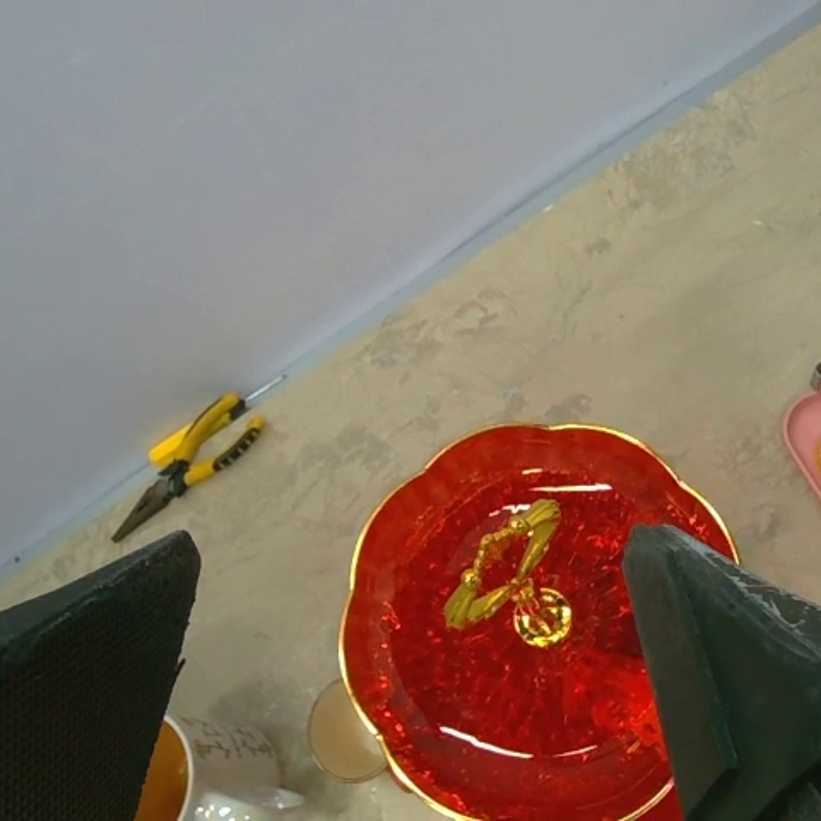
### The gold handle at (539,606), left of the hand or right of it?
right

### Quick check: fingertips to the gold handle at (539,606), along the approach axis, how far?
~2.6 inches

